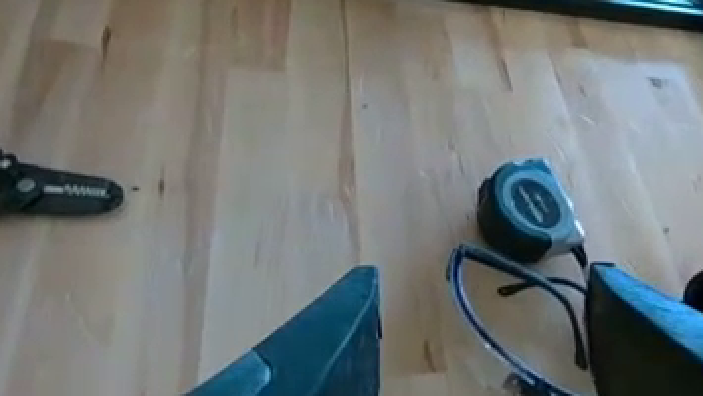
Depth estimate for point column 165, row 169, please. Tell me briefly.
Maybe 41.0 cm.
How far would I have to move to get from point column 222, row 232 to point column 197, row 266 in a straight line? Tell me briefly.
Roughly 2.6 cm in a straight line.
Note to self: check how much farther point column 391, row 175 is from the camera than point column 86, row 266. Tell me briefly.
Estimated 6.6 cm.
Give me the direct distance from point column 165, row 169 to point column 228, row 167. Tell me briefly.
3.8 cm
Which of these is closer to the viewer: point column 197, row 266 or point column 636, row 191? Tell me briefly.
Point column 197, row 266.
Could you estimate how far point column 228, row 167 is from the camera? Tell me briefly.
41.8 cm from the camera.
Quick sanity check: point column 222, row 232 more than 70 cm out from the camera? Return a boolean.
False
